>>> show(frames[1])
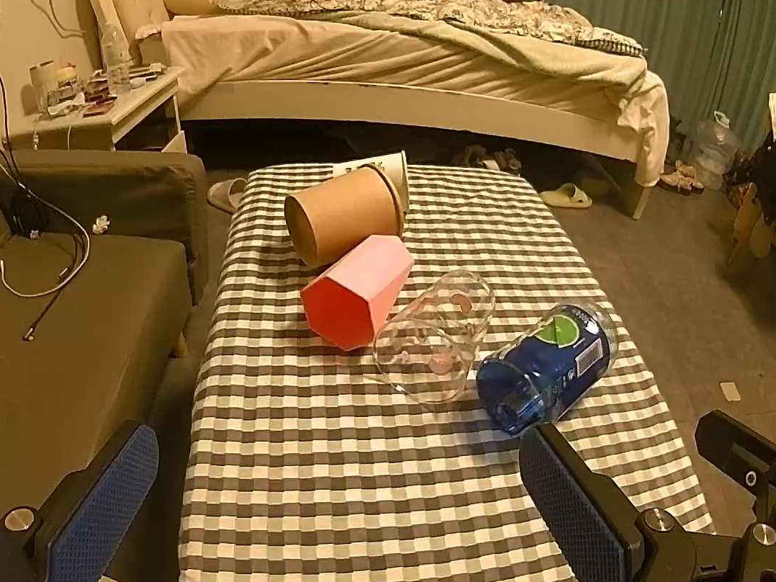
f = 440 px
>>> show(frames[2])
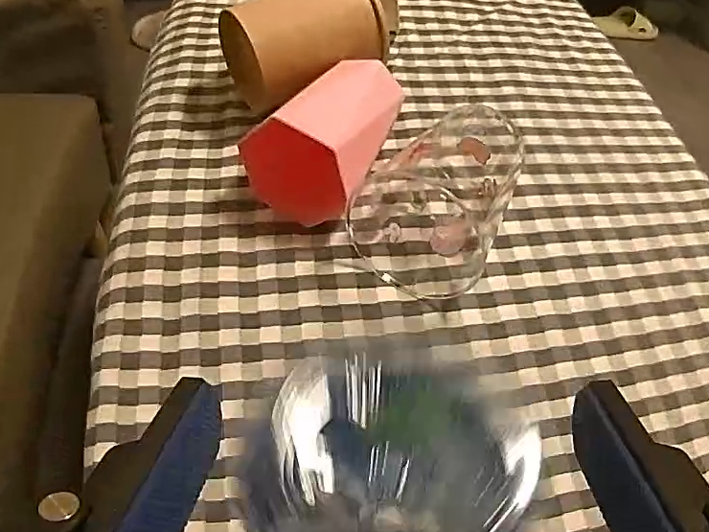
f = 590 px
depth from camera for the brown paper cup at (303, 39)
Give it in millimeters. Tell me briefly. 343 mm.
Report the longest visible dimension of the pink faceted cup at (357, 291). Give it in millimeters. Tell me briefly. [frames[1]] close to 106 mm
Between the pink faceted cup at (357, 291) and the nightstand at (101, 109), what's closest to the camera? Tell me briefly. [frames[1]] It looks like the pink faceted cup is nearer.
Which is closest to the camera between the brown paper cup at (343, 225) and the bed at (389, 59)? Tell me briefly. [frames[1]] Closer: the brown paper cup
